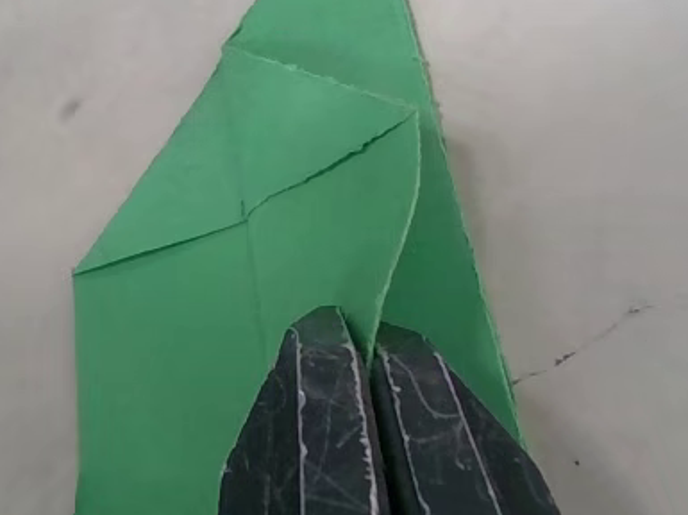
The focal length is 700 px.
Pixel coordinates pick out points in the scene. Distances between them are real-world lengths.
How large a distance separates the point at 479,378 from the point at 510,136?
37 millimetres

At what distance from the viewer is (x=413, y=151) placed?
0.356ft

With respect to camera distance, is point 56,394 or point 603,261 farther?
point 56,394

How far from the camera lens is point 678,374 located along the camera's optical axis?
8.7cm

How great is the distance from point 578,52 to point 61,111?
10.4cm

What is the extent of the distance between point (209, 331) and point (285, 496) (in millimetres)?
55

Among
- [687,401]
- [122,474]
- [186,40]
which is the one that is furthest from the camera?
[186,40]

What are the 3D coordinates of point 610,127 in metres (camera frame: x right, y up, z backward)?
(0.037, 0.018, -0.100)

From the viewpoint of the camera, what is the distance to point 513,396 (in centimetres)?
9.1

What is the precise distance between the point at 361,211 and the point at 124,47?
7.3 cm

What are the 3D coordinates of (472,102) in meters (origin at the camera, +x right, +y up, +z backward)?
(0.020, 0.024, -0.110)

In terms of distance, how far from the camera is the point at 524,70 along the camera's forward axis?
10.9cm

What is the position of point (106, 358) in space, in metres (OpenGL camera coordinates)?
(-0.041, -0.017, -0.119)

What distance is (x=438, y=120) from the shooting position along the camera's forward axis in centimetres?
11.0

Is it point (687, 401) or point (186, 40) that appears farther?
point (186, 40)

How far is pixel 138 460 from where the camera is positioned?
0.109 meters

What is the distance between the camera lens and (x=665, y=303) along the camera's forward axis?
0.090m

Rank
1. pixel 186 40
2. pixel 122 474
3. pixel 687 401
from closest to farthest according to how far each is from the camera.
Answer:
1. pixel 687 401
2. pixel 122 474
3. pixel 186 40

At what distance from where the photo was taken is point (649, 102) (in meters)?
0.099

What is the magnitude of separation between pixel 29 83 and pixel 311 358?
0.109 meters

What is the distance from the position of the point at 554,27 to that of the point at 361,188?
3.9 centimetres

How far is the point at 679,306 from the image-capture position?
3.52 inches
